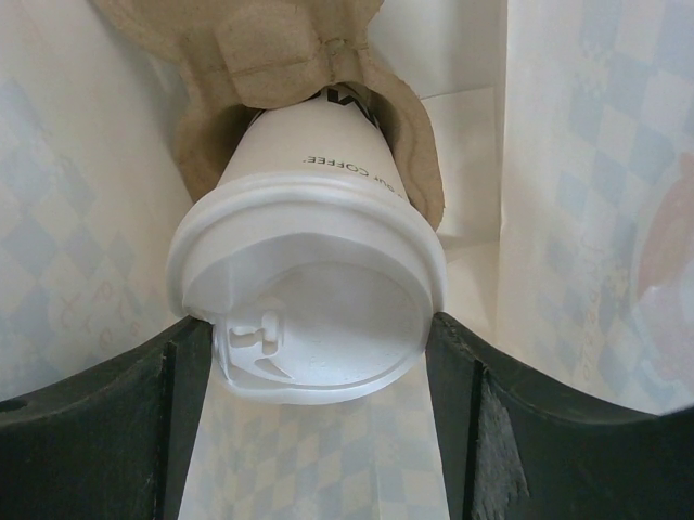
In this image, the depth of the spot at pixel (x=487, y=25) is roughly 19.7cm.
Checking the spot at pixel (x=329, y=360) against the spot at pixel (x=358, y=258), the one with less depth is the spot at pixel (x=358, y=258).
With the spot at pixel (x=85, y=426) set to zero depth, the spot at pixel (x=450, y=352) sits at 4.1cm.
The picture puts the spot at pixel (x=242, y=50) at a depth of 16.2cm.
The depth at the spot at pixel (x=184, y=255) is 13.0cm.
Taking depth into account, the spot at pixel (x=487, y=25) and the spot at pixel (x=242, y=50) are 10.4cm apart.
Measured in 3D, the distance from the spot at pixel (x=184, y=255) to the spot at pixel (x=329, y=360) is 5.4cm.
